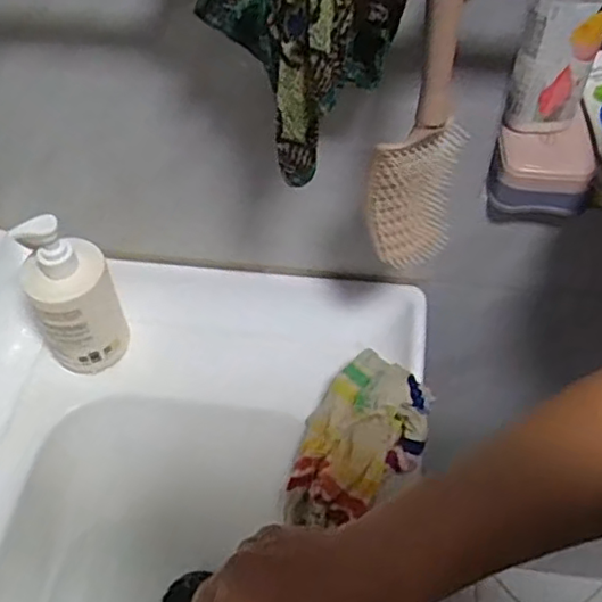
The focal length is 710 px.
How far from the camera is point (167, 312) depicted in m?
0.756

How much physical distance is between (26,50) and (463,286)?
1.577 feet

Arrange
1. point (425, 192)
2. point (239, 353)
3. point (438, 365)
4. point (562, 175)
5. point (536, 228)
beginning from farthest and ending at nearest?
point (438, 365) → point (239, 353) → point (536, 228) → point (562, 175) → point (425, 192)

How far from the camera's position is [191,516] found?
723 millimetres

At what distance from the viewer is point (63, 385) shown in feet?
2.377

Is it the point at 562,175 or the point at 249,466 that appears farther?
the point at 249,466

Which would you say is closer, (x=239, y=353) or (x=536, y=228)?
(x=536, y=228)

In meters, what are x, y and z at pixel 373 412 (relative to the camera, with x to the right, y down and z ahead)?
(0.065, 0.100, 0.636)

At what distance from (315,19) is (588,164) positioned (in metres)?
0.297

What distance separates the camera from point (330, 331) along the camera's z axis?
0.751 m

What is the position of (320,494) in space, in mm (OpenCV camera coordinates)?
(17, 173, 639)

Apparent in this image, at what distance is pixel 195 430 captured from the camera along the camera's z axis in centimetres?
71.9

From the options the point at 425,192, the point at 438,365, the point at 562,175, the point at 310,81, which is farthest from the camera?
the point at 438,365

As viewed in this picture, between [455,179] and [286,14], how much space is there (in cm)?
25.1

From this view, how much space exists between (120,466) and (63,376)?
0.110 m

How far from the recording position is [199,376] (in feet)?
2.400

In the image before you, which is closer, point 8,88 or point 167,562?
point 8,88

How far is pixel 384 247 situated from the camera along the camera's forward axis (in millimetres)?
582

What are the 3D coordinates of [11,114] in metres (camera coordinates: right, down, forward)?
(-0.277, -0.179, 0.672)

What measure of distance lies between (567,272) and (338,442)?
11.47 inches

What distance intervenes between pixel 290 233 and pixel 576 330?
1.149 ft

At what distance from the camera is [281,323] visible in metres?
0.756

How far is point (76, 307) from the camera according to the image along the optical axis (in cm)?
64.8
